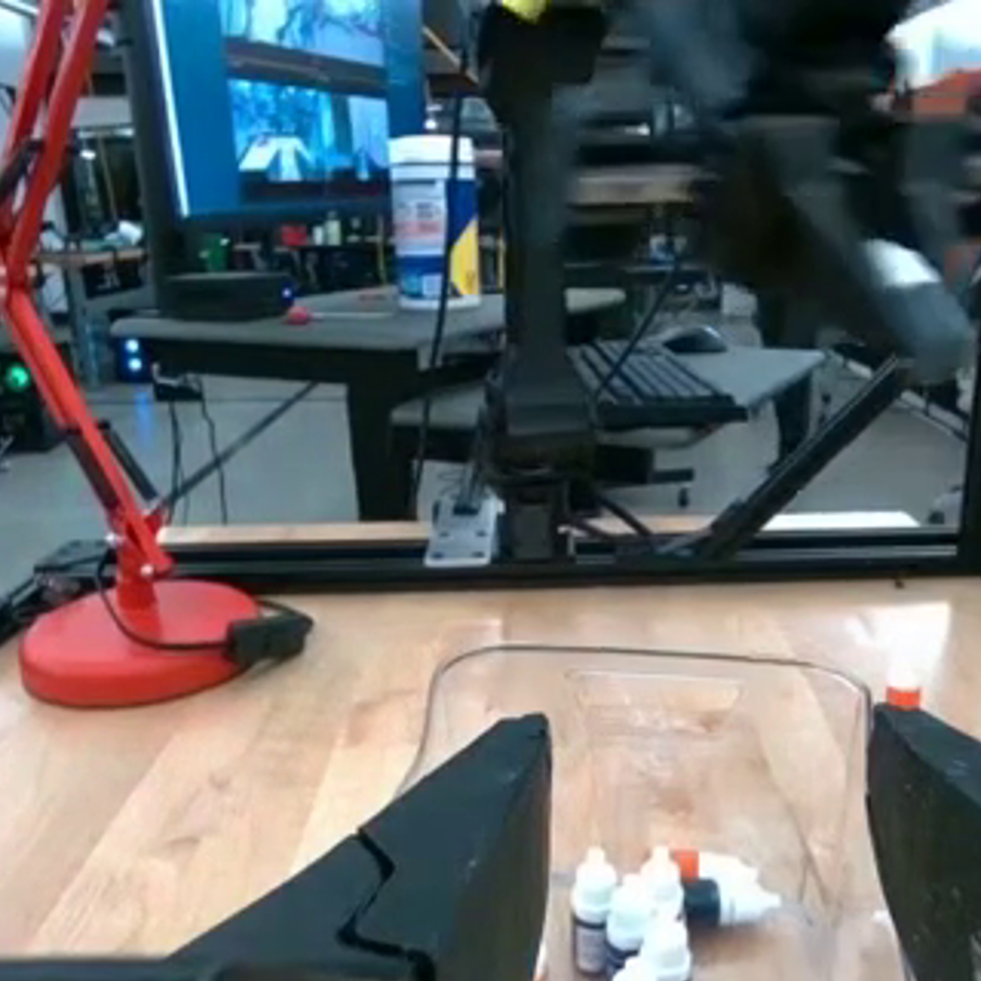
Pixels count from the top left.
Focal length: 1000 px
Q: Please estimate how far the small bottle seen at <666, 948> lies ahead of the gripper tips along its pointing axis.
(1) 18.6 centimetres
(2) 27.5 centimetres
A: (1) 18.6 centimetres
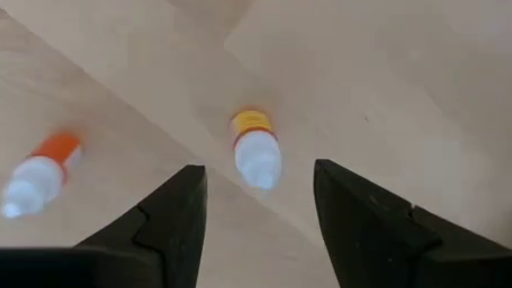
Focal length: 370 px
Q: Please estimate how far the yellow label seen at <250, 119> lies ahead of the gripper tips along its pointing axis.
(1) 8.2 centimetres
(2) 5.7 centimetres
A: (2) 5.7 centimetres
